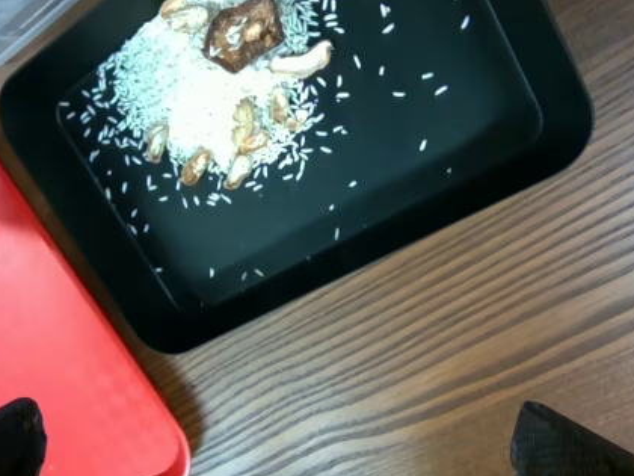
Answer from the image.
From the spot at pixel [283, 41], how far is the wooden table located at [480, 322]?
19.9 cm

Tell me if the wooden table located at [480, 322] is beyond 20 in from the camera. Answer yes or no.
No

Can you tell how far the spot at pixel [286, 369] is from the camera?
32.8 cm

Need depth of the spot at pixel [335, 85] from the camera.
27.2 cm

